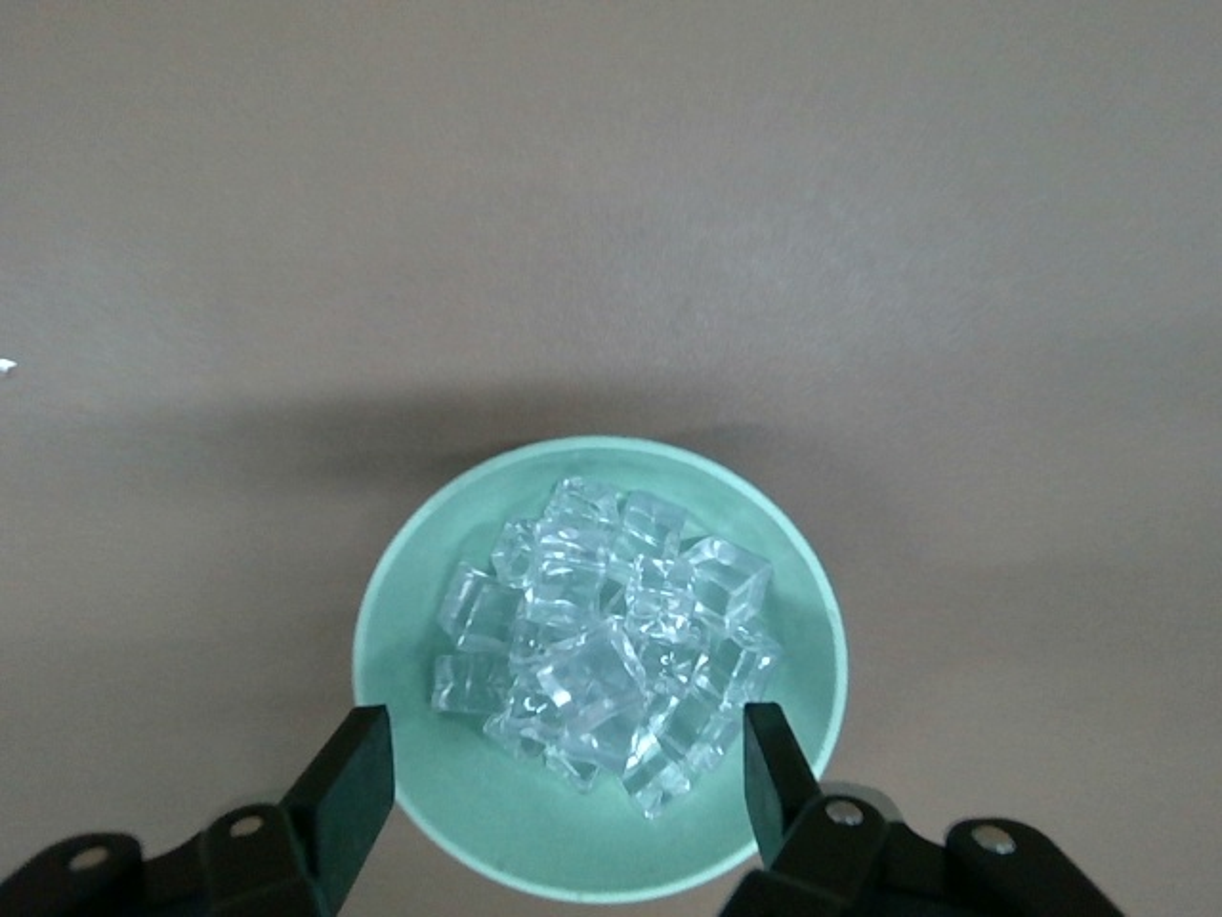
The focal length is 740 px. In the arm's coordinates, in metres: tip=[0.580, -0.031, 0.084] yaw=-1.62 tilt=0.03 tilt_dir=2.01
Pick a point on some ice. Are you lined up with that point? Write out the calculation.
Ice: at (608, 650)
Spot straight below the gripper: (585, 614)
Error right in the image ~ 0.007 m
Error up in the image ~ -0.013 m
Image right, in the arm's axes = (cos(yaw), sin(yaw)) = (cos(-1.62), sin(-1.62)) = (-0.049, -0.999)
Image up, in the arm's axes = (-sin(yaw), cos(yaw)) = (0.999, -0.049)
Move = error right * image right + error up * image up = 0.007 * (-0.049, -0.999) + (-0.013) * (0.999, -0.049) = (-0.013, -0.006) m
New position = tip + move = (0.580, -0.031) + (-0.013, -0.006) = (0.567, -0.037) m
Length of the move = sqrt((-0.013)**2 + (-0.006)**2) = 0.014 m
Lined up (within 0.02 m)? 0.014 < 0.02, so yes
